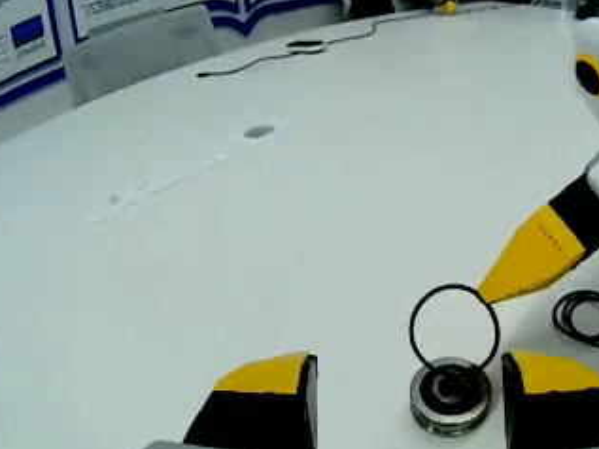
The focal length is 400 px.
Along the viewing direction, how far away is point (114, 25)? 1.718 m.
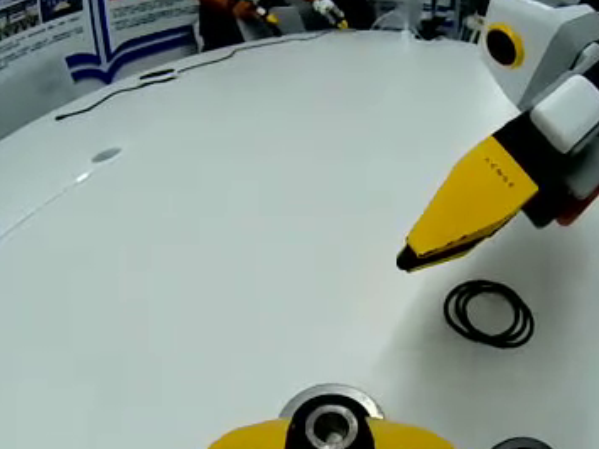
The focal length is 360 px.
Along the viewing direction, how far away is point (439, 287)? 0.193 m.
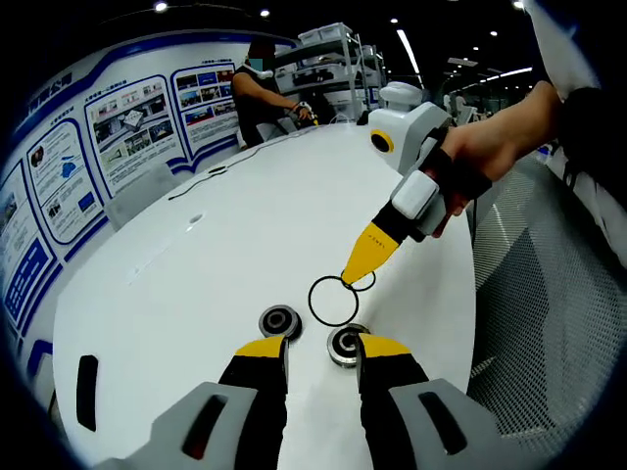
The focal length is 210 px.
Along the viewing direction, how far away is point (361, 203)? 0.396 m.
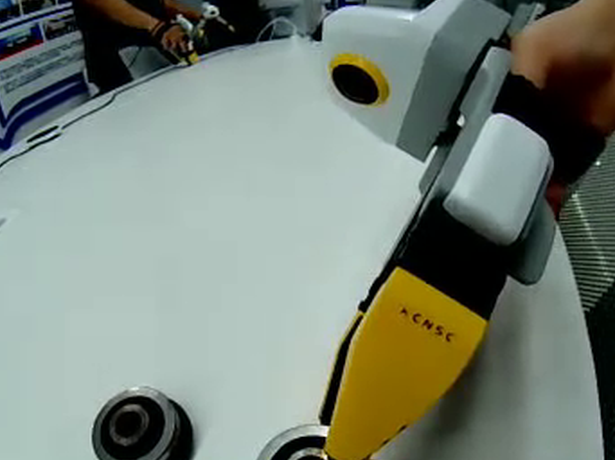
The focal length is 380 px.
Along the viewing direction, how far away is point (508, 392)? 0.144 m.
